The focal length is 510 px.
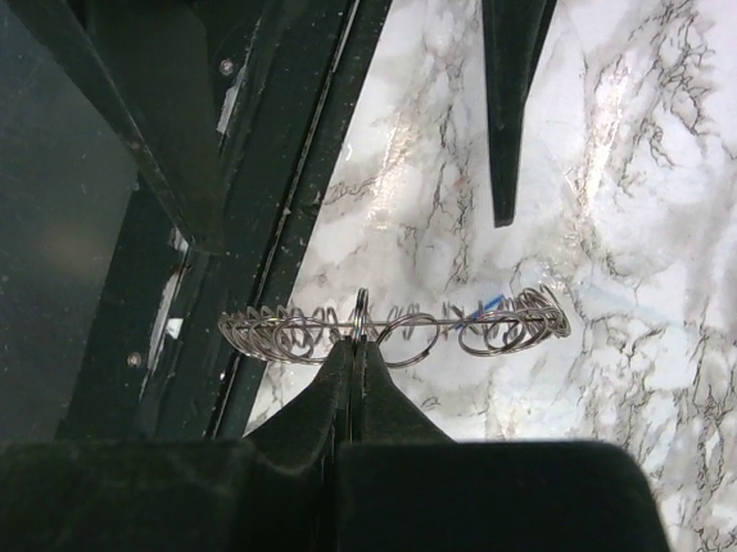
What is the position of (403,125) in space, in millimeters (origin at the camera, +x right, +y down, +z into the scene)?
(25, -107, 361)

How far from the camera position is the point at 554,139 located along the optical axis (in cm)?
33.8

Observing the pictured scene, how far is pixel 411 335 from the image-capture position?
0.355 m

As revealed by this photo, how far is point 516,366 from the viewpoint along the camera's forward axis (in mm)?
338

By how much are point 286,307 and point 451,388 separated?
5.26 inches

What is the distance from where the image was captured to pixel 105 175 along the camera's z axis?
0.413m

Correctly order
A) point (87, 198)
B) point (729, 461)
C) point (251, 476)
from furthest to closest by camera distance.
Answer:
point (87, 198), point (729, 461), point (251, 476)

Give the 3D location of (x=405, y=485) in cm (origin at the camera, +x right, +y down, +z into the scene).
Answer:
(0.2, 1.3, 3.2)

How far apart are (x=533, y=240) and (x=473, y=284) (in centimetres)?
5.0

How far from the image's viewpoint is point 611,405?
32.4 cm

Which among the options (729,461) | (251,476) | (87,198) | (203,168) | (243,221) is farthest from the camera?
(87,198)

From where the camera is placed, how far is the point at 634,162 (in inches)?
12.86

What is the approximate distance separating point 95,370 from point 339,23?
0.333 meters

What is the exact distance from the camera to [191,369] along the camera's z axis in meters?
0.393

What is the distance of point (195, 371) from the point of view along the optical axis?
0.393 metres

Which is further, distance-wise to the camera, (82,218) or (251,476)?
(82,218)

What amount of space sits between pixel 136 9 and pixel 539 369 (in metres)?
0.301

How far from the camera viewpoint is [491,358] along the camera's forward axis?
0.342 meters

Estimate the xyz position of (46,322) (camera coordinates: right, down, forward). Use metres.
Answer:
(-0.268, 0.039, 0.420)

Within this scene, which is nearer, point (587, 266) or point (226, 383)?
point (587, 266)

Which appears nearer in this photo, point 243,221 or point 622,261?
point 622,261

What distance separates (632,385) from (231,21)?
0.392 metres

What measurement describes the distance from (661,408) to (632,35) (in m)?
0.246
